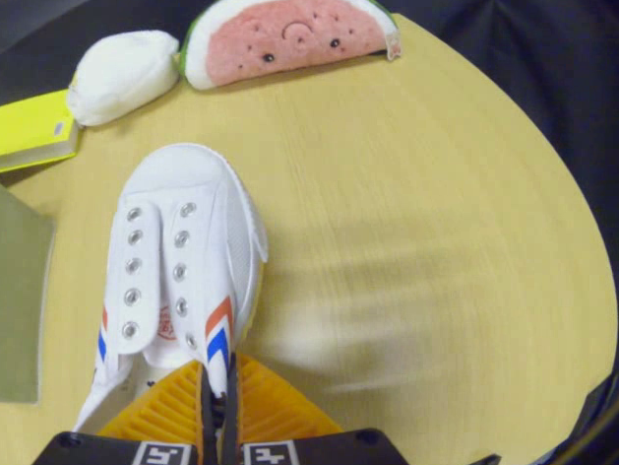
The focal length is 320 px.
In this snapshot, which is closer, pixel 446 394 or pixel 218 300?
pixel 218 300

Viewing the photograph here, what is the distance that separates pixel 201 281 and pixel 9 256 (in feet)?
0.89

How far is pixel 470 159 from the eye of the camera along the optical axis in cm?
29.9

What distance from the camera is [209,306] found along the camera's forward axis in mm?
126

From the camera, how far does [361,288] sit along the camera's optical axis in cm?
23.7

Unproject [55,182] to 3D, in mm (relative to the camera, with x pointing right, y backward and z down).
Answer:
(-350, -335, -83)

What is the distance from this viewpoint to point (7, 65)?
13.88 inches

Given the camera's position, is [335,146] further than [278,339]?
Yes

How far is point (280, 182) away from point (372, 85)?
21.1 centimetres

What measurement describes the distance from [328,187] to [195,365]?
216 mm

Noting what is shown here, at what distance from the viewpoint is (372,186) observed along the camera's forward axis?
28.9 centimetres

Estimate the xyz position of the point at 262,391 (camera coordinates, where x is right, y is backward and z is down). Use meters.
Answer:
(-0.014, -0.107, 0.070)

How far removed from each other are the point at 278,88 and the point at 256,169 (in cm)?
15.9

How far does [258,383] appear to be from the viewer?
11.3 cm

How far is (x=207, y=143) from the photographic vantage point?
340 millimetres

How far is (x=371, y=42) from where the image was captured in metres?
0.33

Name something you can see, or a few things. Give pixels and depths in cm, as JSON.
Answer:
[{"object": "watermelon plush", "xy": [284, 33], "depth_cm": 29.3}, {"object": "wooden table", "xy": [418, 190], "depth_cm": 28.2}]

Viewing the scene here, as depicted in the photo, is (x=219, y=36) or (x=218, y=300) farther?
(x=219, y=36)
